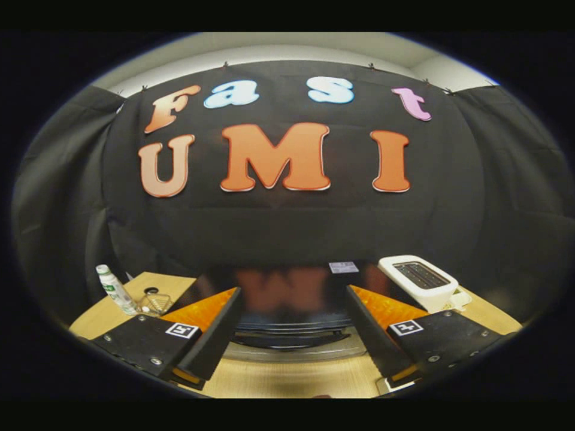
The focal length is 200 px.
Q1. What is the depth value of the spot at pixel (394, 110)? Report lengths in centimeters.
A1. Somewhere near 61.3 centimeters.

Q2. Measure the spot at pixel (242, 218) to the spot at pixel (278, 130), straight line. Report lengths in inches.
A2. Estimated: 15.7 inches.

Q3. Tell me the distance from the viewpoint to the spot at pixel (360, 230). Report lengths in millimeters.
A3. Around 692 millimeters.

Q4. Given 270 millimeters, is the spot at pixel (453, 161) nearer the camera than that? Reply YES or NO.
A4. NO.

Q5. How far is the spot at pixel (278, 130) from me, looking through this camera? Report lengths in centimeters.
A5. The spot at pixel (278, 130) sits about 65.7 centimeters away.

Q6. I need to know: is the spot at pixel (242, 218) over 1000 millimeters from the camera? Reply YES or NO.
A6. NO.

